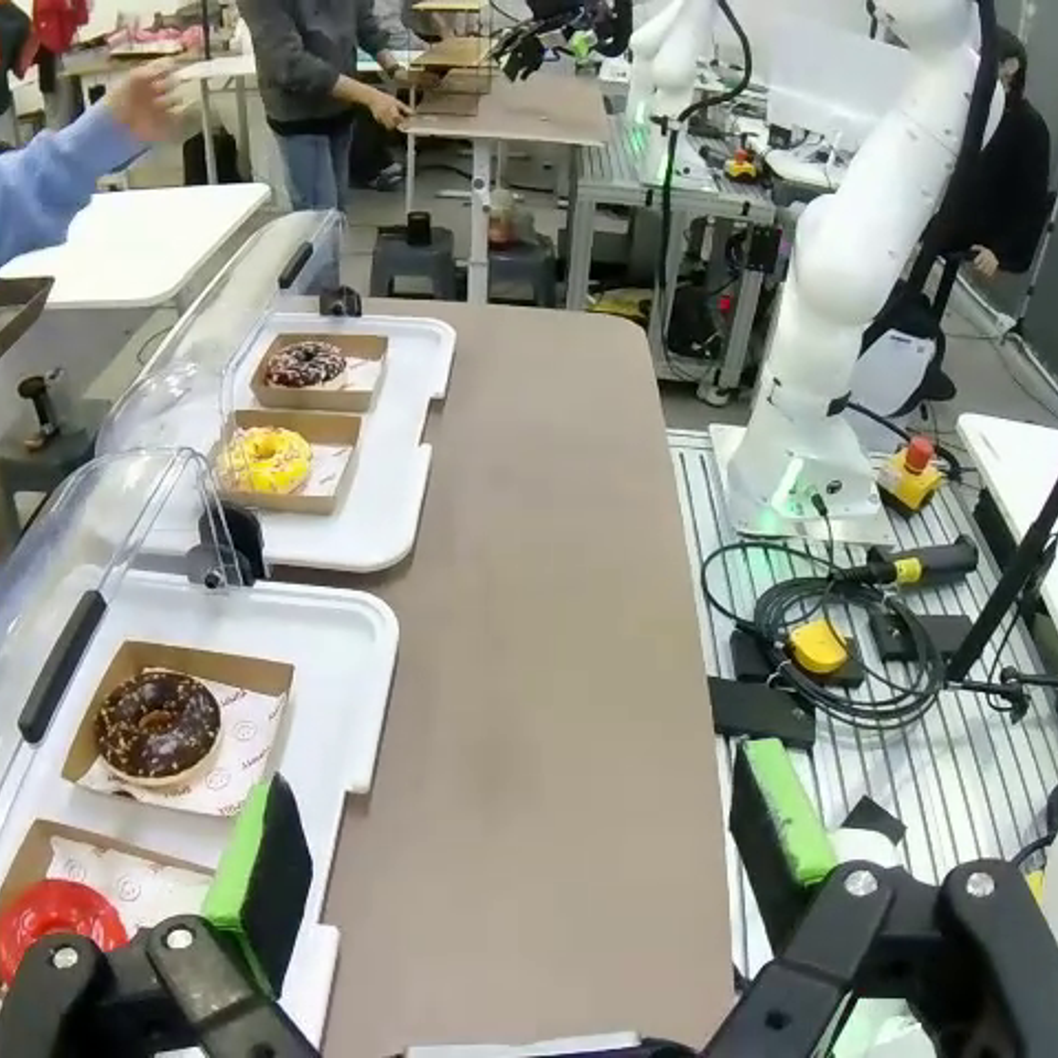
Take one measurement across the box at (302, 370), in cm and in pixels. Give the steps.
Actual size ≈ 14.7 cm
Edge pixels: (257, 369), (382, 374)
Apparent size = √((382 - 257)² + (374 - 369)²) = 125 px
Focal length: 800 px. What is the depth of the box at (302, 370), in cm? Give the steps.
Distance from the camera = focal length · actual size / apparent size = 800 · 14.7 / 125 = 94.1 cm
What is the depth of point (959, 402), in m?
2.583
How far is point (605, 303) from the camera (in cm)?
255.8
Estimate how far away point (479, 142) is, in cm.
195.4
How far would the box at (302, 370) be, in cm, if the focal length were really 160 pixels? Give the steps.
Distance from the camera = focal length · actual size / apparent size = 160 · 14.7 / 125 = 18.8 cm
